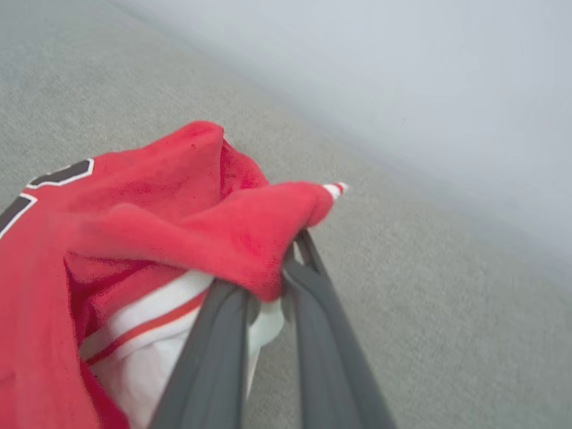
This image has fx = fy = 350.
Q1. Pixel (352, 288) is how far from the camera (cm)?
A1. 26.9 centimeters

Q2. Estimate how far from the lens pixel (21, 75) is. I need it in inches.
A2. 13.0 inches

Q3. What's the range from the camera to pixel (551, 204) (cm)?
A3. 40.6 centimeters

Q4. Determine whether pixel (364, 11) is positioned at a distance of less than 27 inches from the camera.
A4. Yes

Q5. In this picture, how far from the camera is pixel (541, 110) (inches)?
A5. 13.8 inches

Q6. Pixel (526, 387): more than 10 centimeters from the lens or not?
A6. Yes

